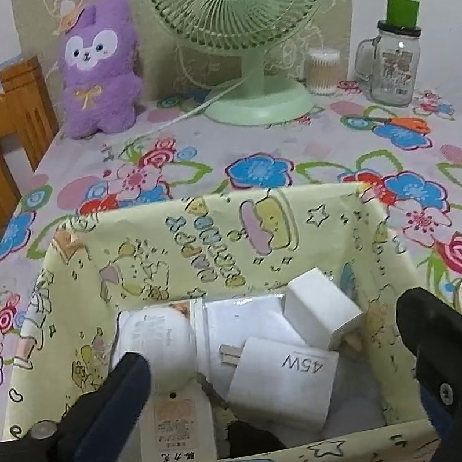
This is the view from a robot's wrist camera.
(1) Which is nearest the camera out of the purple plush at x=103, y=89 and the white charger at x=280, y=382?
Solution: The white charger
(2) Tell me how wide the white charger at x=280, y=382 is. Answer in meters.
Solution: About 0.055 m
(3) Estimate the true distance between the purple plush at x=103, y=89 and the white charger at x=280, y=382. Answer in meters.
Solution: About 0.474 m
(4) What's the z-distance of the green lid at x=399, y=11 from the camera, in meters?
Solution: About 0.427 m
